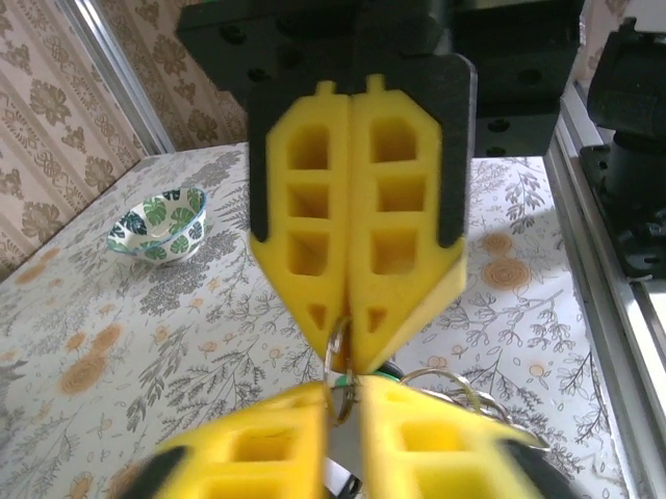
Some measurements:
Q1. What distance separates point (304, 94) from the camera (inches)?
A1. about 3.7 inches

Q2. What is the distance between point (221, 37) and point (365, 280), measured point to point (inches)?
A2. about 2.9 inches

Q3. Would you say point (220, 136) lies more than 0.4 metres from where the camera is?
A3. yes

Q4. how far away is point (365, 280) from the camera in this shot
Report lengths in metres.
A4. about 0.089 metres

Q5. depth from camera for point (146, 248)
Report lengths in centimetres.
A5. about 43.7 centimetres

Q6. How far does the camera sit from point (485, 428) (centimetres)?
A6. about 6.7 centimetres

